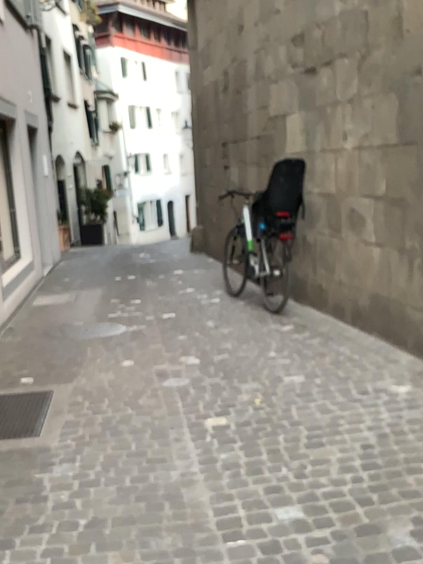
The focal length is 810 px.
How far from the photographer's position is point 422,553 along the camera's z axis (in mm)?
2836

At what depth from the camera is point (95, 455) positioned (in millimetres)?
4061

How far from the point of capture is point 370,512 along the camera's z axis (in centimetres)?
319

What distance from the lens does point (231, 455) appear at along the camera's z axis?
393 centimetres

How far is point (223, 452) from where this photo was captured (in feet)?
13.1

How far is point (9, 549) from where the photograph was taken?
10.1ft

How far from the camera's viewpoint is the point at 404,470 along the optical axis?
353 centimetres

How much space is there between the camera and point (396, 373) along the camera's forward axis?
4918 mm

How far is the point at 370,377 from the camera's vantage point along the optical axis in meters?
4.92
